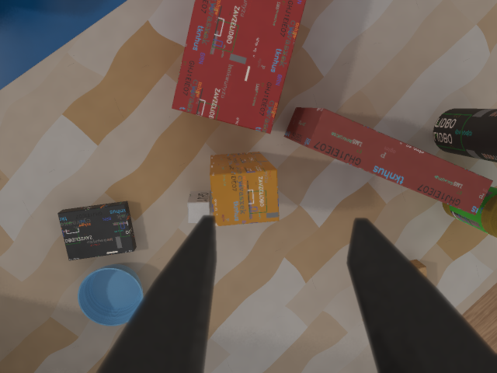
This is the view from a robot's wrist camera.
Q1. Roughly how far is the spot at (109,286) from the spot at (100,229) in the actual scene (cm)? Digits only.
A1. 7.8

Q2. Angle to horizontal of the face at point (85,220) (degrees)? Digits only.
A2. 0

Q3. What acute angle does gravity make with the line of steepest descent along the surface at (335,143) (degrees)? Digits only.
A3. 90

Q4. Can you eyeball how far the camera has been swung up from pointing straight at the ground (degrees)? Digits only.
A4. 13

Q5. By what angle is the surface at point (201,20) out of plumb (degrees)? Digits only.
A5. 90

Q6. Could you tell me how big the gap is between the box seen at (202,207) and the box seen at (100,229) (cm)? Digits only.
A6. 7.1

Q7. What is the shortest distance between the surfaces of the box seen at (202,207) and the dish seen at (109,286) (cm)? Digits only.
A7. 9.6

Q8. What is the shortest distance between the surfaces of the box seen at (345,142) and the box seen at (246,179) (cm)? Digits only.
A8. 3.3

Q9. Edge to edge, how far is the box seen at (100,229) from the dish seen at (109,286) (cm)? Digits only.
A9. 1.2

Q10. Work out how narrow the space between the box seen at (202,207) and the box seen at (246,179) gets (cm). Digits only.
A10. 0.5

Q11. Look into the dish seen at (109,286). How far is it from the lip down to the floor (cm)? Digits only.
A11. 2.6

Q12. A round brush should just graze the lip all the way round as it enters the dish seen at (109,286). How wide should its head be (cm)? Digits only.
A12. 6.9

